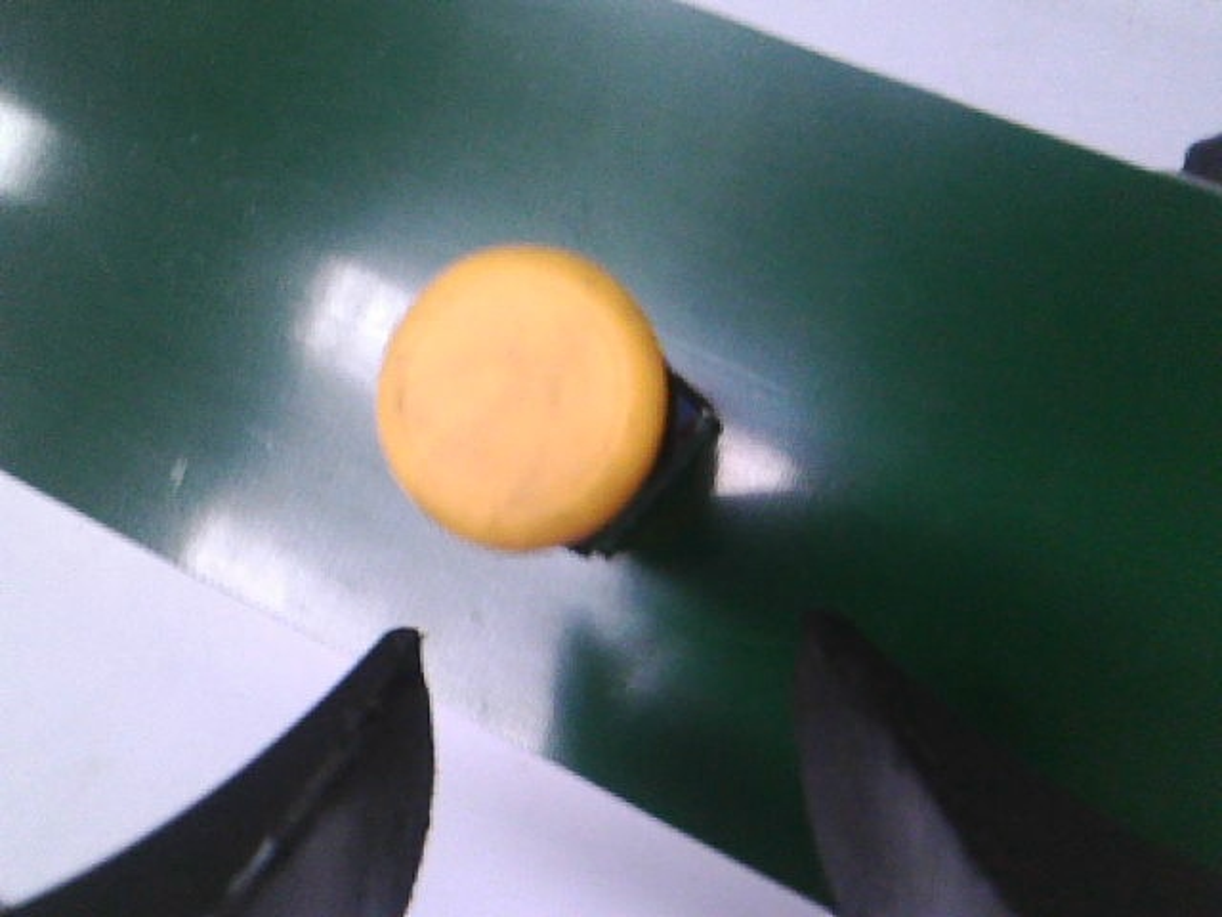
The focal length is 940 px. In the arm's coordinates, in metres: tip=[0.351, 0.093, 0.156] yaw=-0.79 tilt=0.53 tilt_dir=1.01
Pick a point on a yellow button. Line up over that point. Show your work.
Yellow button: pixel (524, 371)
Spot straight below the gripper: (674, 653)
Gap right in the image ≈ -0.009 m
Gap up in the image ≈ 0.037 m
Image right, in the arm's axes = (cos(yaw), sin(yaw)) = (cos(-0.79), sin(-0.79)) = (0.704, -0.710)
Image up, in the arm's axes = (-sin(yaw), cos(yaw)) = (0.710, 0.704)
Move = gap right × image right + gap up × image up = -0.009 × (0.704, -0.710) + 0.037 × (0.710, 0.704) = (0.020, 0.032) m
Target = tip + move = (0.351, 0.093) + (0.020, 0.032) = (0.371, 0.125) m
Length of the move = √(0.020² + 0.032²) = 0.038 m
Lined up before moving (within 0.02 m)? 0.038 ≥ 0.02, so no
